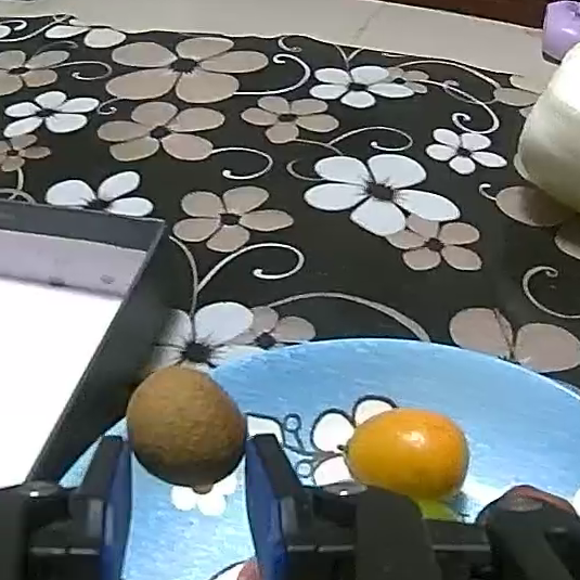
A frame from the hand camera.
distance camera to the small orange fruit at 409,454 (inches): 9.2
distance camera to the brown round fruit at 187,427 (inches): 5.7
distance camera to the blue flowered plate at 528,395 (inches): 9.8
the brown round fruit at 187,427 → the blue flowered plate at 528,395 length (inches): 6.1
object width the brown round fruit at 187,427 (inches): 1.0
